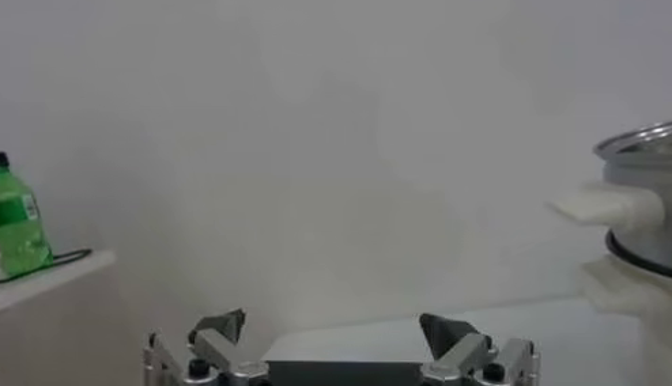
**Question:** how about the green bottle near 14,215, is it farther than 16 in from the camera
A: Yes
B: No
**Answer:** A

**Question:** Estimate the real-world distance between the green bottle near 14,215 and the point at 99,355.
A: 5.3 in
B: 3.1 in
C: 9.3 in
D: 16.2 in
**Answer:** D

**Question:** depth from camera for the point at 121,109
A: 29.1 in
B: 47.2 in
C: 11.1 in
D: 18.0 in
**Answer:** A

**Question:** Is the camera closer to the point at 509,14 than to the point at 99,355?
A: Yes
B: No
**Answer:** A

